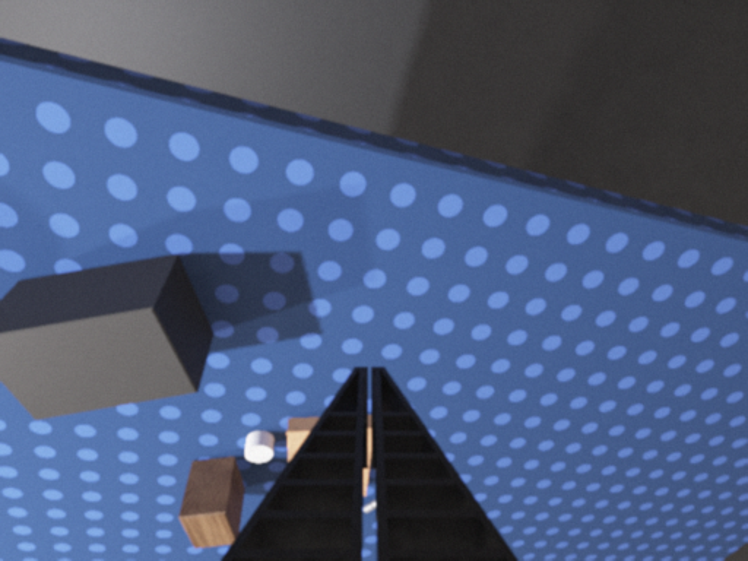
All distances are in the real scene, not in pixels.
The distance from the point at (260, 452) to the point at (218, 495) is 40 mm.
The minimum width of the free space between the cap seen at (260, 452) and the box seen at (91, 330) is 97 mm.
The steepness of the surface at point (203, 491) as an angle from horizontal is 90 degrees.
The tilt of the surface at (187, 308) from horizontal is 90 degrees.
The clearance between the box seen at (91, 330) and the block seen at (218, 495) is 117 mm.
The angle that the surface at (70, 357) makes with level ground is 0 degrees.
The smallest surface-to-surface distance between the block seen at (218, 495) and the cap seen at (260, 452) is 18 mm.
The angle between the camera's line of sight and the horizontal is 55 degrees.
